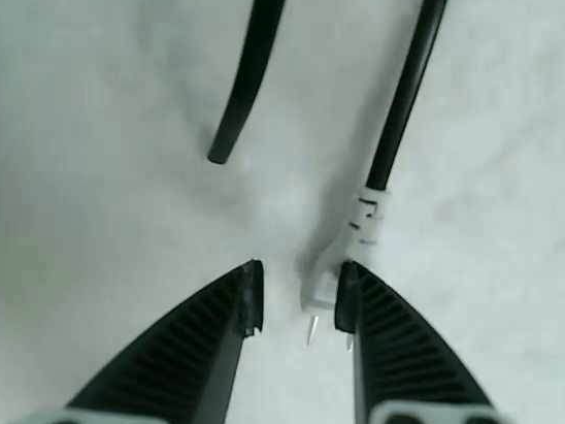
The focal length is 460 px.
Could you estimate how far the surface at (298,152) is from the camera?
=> Roughly 12.1 cm
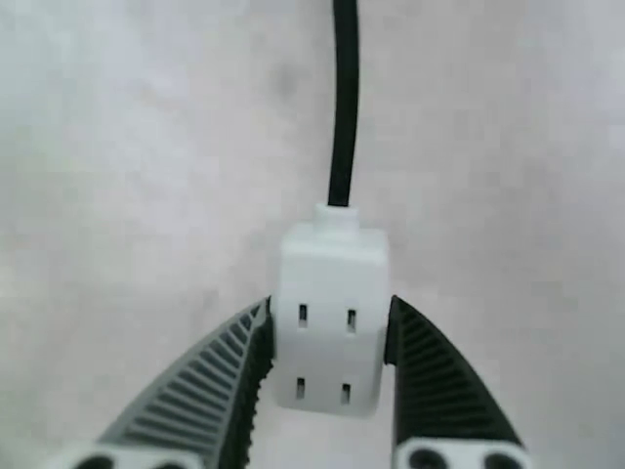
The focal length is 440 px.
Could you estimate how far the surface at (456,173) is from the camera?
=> Roughly 12.1 cm
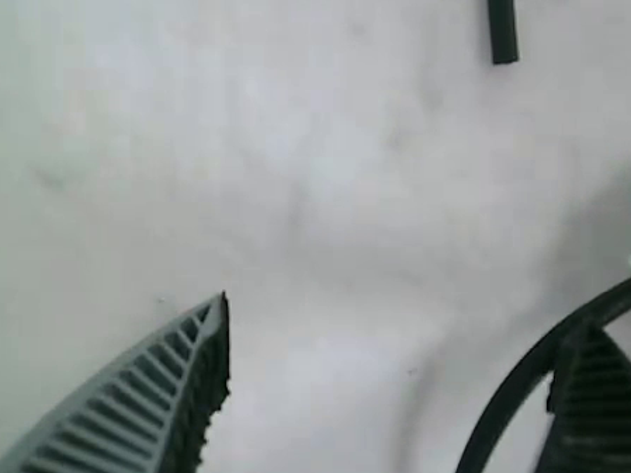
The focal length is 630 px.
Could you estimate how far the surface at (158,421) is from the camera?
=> Roughly 9.2 cm
